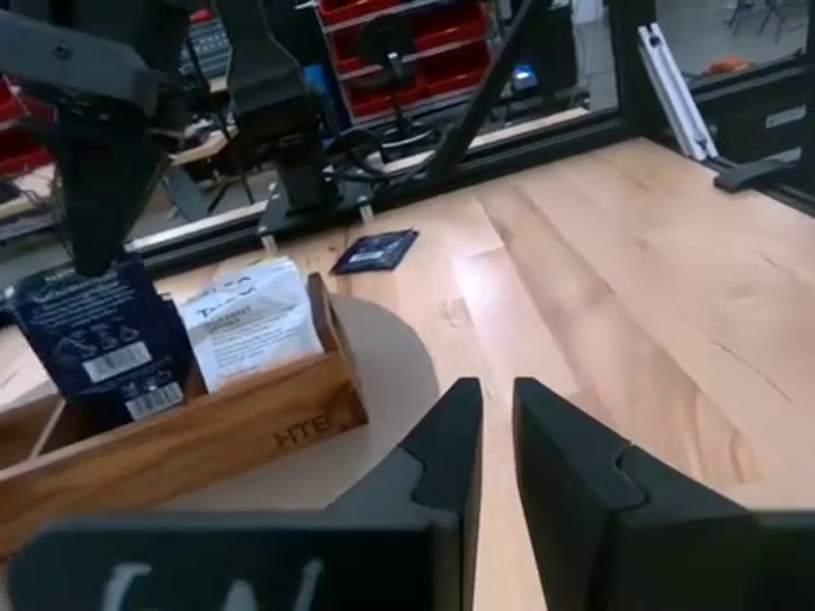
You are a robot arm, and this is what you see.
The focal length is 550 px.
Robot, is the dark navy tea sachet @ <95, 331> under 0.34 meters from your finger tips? yes
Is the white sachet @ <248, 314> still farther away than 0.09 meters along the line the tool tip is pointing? yes
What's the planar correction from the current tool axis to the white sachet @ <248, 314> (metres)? left 0.116 meters, down 0.046 meters
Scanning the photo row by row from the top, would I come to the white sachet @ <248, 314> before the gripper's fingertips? yes
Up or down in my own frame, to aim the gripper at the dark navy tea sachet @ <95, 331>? down
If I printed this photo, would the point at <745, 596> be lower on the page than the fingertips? yes
